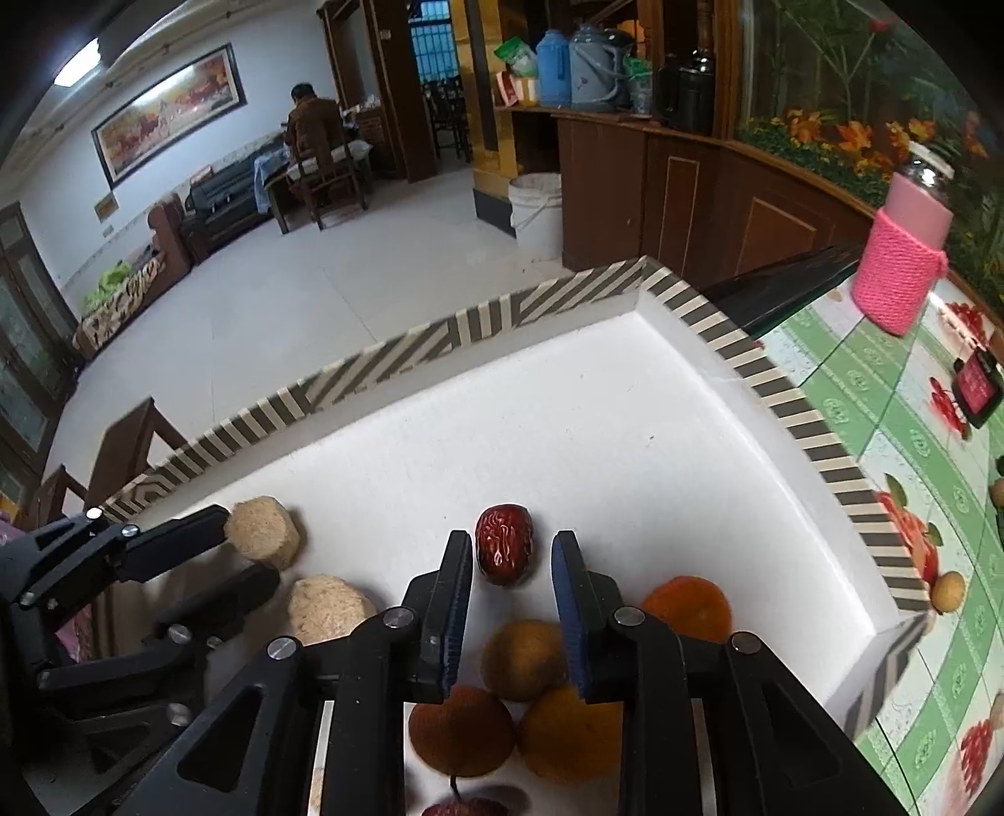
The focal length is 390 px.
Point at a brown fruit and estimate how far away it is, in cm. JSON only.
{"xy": [465, 735], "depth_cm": 8.2}
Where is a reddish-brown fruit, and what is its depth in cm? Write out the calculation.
Location: (503, 533)
Opposite edges: (503, 504), (503, 585)
Span in pixels = 585 - 504 = 81 px
Physical span ≈ 2.7 cm
Depth = focal length · physical span / span in pixels = 390 · 2.7 / 81 = 13.0 cm
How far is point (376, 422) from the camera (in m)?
0.168
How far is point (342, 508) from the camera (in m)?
0.148
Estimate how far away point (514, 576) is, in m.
0.122
